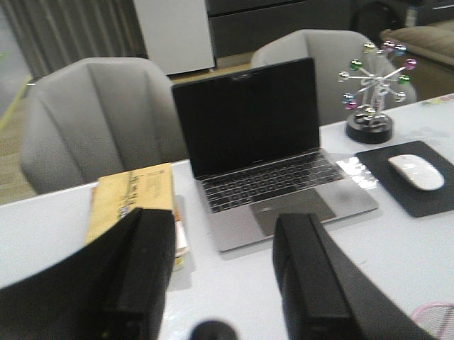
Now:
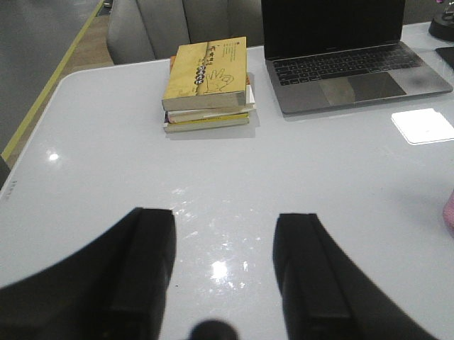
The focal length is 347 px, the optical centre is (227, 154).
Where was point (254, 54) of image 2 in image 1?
[182, 170]
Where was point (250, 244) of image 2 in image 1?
out of view
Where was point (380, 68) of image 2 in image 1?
[307, 183]
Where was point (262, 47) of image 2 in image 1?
[188, 162]
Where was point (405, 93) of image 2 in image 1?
[335, 215]
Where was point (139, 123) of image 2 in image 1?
hidden
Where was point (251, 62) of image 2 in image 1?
[181, 181]
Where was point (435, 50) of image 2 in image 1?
[356, 155]
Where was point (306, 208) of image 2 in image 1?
out of view
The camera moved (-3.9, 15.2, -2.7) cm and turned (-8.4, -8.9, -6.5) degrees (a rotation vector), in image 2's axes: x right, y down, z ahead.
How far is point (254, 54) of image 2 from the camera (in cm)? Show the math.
Match in image 1: (182, 170)
Lens distortion: small
With the camera's turn undone = (182, 170) rotated by (8.4, 8.9, 6.5) degrees = (237, 117)
Shift in y = 117 - 54 = 63 px
Pixels from centre = 117 - 154 = -37 px
Depth = (focal length * move down - pixels from centre * move ahead) / shift = (347 * 15.2 - (-37) * (-2.7)) / 63 = (5274.4 - 99.9) / 63 = 5174.5 / 63 = 82.1 cm
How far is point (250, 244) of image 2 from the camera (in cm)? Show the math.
Match in image 1: out of view, so can't triangulate
Depth by eye ~ 43.3 cm
